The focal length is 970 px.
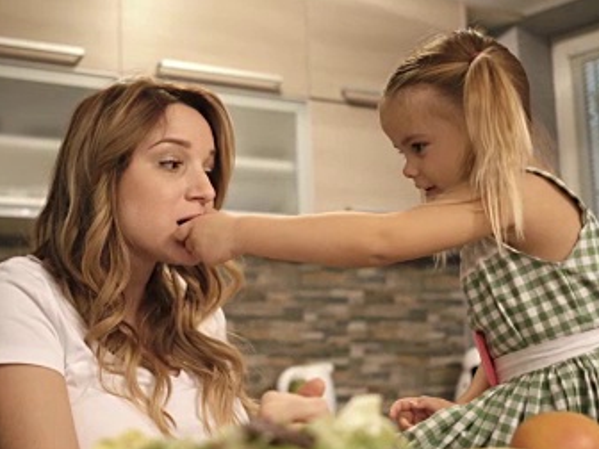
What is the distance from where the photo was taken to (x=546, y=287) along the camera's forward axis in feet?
4.42

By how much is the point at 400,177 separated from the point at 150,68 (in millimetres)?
1028

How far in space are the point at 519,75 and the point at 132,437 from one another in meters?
1.20

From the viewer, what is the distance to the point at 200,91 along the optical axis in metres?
1.51

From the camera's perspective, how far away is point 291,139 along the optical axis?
337cm

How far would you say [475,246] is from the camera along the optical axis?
1.44m

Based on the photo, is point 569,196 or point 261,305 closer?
point 569,196

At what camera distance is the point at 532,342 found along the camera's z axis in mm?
1349

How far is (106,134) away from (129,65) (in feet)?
5.55

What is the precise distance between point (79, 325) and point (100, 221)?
0.16 metres

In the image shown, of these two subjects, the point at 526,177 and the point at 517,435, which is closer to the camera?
the point at 517,435

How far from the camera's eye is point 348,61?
11.5 ft

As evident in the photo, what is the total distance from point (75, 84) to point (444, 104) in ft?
5.69

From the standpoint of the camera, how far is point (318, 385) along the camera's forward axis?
0.94m

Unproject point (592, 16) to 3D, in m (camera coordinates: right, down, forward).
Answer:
(1.18, -0.84, 3.97)

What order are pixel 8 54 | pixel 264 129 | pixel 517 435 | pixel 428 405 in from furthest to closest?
pixel 264 129, pixel 8 54, pixel 428 405, pixel 517 435

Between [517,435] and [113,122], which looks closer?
[517,435]

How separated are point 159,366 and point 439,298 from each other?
2.75 m

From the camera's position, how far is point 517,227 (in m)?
1.30

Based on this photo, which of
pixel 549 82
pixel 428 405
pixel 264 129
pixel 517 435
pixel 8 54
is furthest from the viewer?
pixel 549 82

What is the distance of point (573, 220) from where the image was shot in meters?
1.38

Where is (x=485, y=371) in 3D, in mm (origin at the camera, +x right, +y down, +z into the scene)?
(279, 220, 1448)

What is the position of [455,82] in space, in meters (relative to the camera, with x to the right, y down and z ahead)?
(0.24, -0.22, 1.49)
